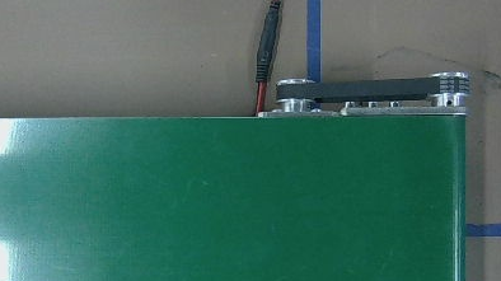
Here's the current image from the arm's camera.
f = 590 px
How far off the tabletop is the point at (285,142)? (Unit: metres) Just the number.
0.065
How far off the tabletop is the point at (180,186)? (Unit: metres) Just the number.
0.064
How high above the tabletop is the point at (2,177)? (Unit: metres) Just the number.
0.064
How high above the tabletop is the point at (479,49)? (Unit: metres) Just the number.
0.000
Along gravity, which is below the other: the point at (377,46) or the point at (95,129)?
point at (377,46)
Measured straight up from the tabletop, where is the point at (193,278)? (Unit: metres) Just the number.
0.065
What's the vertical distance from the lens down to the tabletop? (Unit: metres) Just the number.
0.430
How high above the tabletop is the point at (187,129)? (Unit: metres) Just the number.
0.064
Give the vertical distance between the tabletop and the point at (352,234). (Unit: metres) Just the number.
0.065
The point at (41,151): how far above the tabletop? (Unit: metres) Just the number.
0.064
